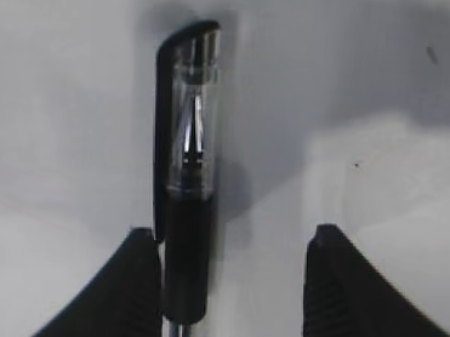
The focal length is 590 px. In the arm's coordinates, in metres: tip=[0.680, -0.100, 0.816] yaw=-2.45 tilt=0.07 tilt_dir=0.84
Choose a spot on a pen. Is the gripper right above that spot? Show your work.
Pen: pixel (189, 167)
Spot straight below the gripper: (232, 203)
Gap right in the picture ≈ -0.008 m
Gap up in the picture ≈ 0.012 m
Picture right, in the arm's axes = (cos(yaw), sin(yaw)) = (cos(-2.45), sin(-2.45)) = (-0.770, -0.638)
Picture up, in the arm's axes = (-sin(yaw), cos(yaw)) = (0.638, -0.770)
Move = gap right * picture right + gap up * picture up = -0.008 * (-0.770, -0.638) + 0.012 * (0.638, -0.770) = (0.014, -0.004) m
Goal = tip + move = (0.680, -0.100) + (0.014, -0.004) = (0.694, -0.104) m
Length of the move = sqrt(0.014^2 + (-0.004)^2) = 0.015 m
Lined up (within 0.02 m)? 0.015 < 0.02, so yes
